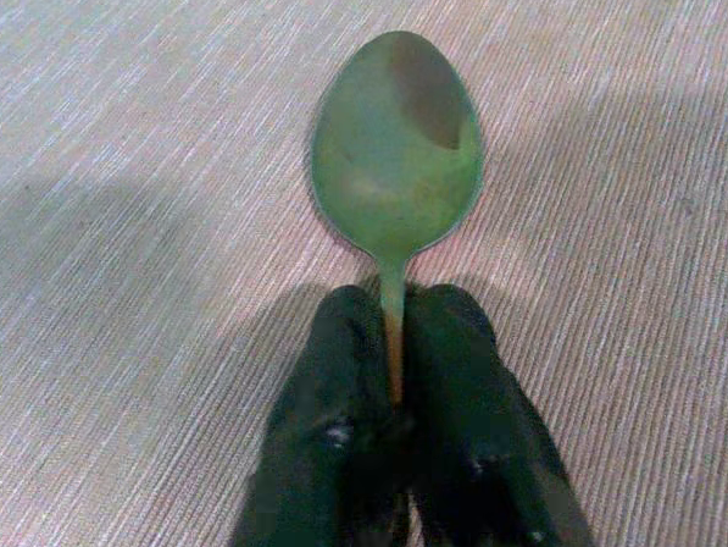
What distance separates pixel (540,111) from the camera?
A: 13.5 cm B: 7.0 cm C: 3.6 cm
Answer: A
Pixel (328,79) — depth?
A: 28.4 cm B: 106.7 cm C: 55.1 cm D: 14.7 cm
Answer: D
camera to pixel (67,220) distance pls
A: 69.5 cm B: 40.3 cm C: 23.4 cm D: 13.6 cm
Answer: D
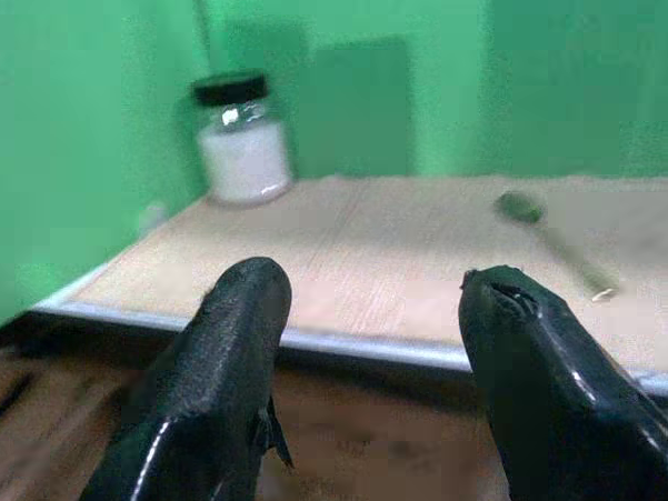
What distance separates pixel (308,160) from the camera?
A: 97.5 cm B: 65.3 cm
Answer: B
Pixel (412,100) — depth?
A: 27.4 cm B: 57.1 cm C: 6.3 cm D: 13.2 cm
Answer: B
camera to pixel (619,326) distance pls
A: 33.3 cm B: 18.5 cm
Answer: A
